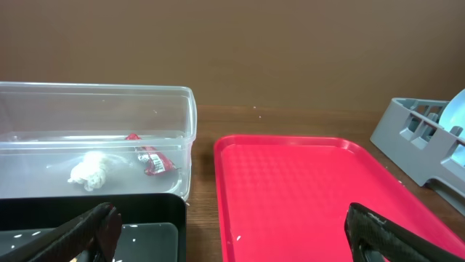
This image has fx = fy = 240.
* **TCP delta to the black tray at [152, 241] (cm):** left by 9, then down by 16, then forward by 11
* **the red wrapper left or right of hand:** left
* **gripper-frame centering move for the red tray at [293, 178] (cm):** right by 10, then down by 16
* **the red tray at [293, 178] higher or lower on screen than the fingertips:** higher
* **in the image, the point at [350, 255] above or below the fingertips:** below
